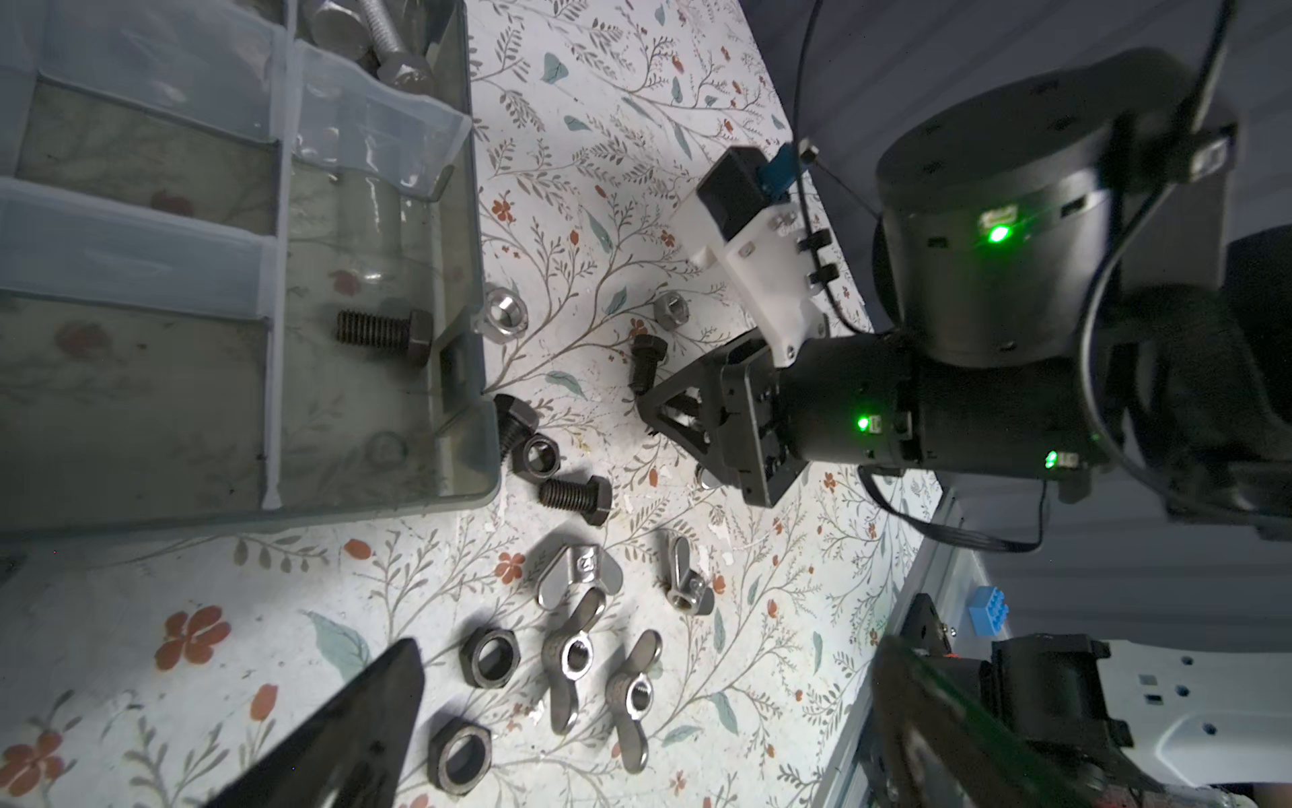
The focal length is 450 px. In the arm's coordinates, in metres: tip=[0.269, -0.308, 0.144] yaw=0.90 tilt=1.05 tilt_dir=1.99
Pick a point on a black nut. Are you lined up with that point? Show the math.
Black nut: pixel (486, 668)
Spot straight below the gripper: (443, 645)
Gap right in the image ≈ 0.018 m
Gap up in the image ≈ -0.009 m
Image right, in the arm's axes = (cos(yaw), sin(yaw)) = (cos(0.90), sin(0.90)) = (0.622, 0.783)
Image up, in the arm's axes = (-sin(yaw), cos(yaw)) = (-0.783, 0.622)
Move = gap right × image right + gap up × image up = 0.018 × (0.622, 0.783) + (-0.009) × (-0.783, 0.622) = (0.018, 0.008) m
Target = tip + move = (0.269, -0.308) + (0.018, 0.008) = (0.287, -0.300) m
Length of the move = √(0.018² + 0.008²) = 0.01970 m
Lined up (within 0.02 m)? 0.01970 < 0.02, so yes
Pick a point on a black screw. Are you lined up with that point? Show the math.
Black screw: pixel (585, 497)
Spot straight below the gripper: (443, 645)
Gap right in the image ≈ 0.054 m
Gap up in the image ≈ 0.061 m
Image right, in the arm's axes = (cos(yaw), sin(yaw)) = (cos(0.90), sin(0.90)) = (0.622, 0.783)
Image up, in the arm's axes = (-sin(yaw), cos(yaw)) = (-0.783, 0.622)
Move = gap right × image right + gap up × image up = 0.054 × (0.622, 0.783) + 0.061 × (-0.783, 0.622) = (-0.014, 0.080) m
Target = tip + move = (0.269, -0.308) + (-0.014, 0.080) = (0.255, -0.228) m
Length of the move = √((-0.014)² + 0.080²) = 0.081 m
Lined up (within 0.02 m)? 0.081 ≥ 0.02, so no
